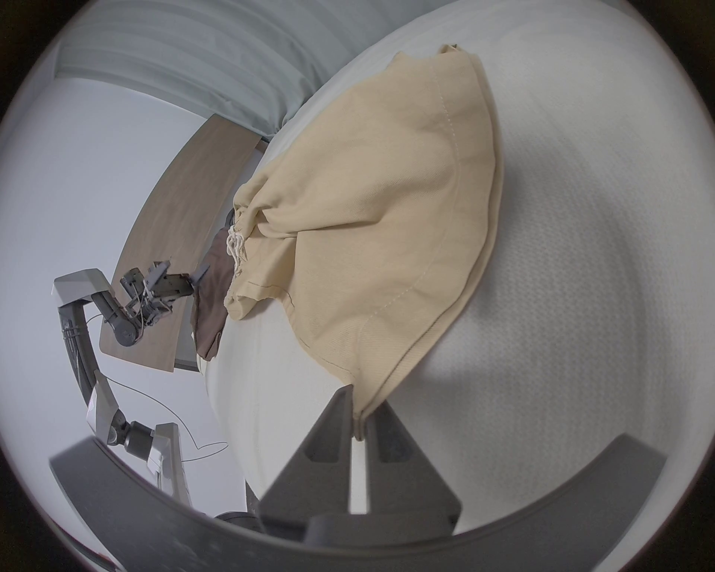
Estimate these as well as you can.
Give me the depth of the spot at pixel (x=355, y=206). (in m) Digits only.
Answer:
0.109
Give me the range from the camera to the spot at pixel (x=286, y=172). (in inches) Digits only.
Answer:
4.9
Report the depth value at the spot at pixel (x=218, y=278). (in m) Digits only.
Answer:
0.416
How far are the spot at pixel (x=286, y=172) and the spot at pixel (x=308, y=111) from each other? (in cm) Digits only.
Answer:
68.1
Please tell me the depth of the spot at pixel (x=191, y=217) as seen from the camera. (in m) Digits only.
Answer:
0.759
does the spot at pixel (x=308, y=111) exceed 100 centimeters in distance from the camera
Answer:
no
